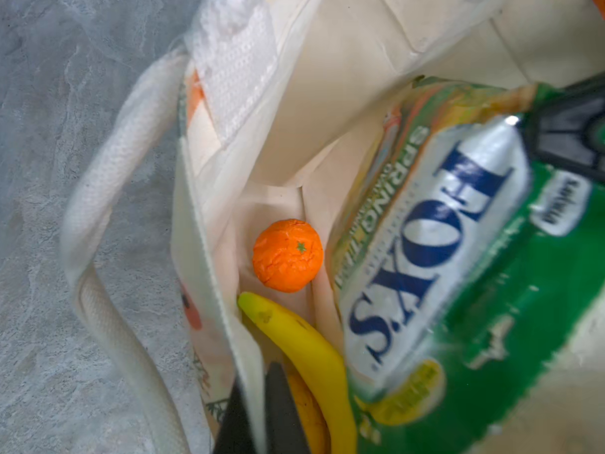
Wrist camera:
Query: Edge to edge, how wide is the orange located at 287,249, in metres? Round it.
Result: My estimate is 0.07 m.
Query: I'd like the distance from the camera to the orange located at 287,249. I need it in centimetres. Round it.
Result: I'd estimate 31 cm.
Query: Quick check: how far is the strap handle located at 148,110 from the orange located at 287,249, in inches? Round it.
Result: 10 in
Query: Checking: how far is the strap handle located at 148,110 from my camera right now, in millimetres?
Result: I'd estimate 91 mm.
